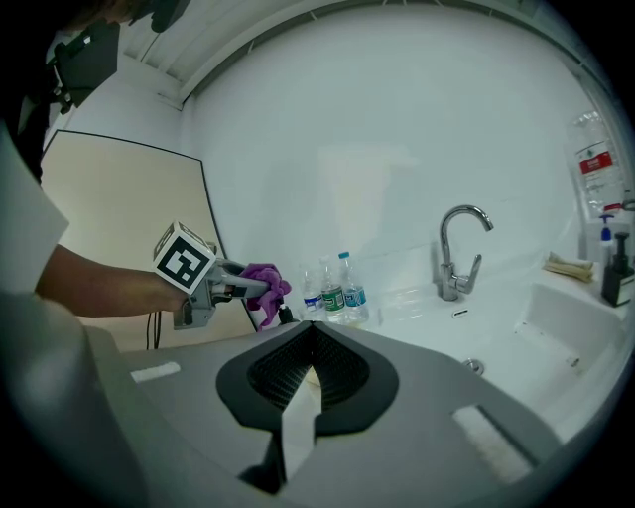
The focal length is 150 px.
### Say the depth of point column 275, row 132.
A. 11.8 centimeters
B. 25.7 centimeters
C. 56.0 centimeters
C

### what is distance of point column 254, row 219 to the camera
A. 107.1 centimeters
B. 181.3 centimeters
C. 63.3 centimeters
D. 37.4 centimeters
C

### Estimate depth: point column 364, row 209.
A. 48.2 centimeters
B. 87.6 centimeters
A

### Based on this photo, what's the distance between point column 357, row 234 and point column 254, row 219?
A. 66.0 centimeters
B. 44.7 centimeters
B

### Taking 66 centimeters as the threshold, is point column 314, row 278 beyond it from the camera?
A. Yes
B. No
B

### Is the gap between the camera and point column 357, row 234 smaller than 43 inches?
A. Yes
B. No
A

